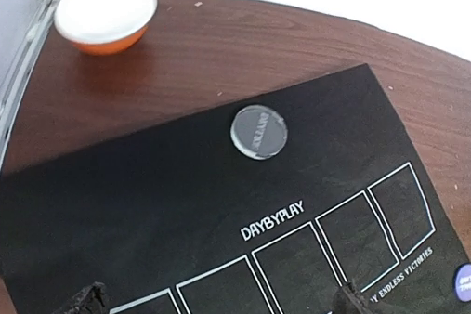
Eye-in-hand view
**After turning the image a quarter turn clockwise, would the purple disc seen at (467, 282) sit below or above the grey disc seen at (259, 129)?
Options: below | above**
below

**Suppose I rotate this shot 90° counterclockwise to make it portrait. Will the grey disc seen at (259, 129) sit lower or higher in the frame than the purple disc seen at (467, 282)?
Options: higher | lower**
lower

**If y increases upward from the bottom of the image, is the y of the purple disc seen at (467, 282) minus the y of the grey disc seen at (259, 129) positive or negative?
Options: negative | positive**
negative

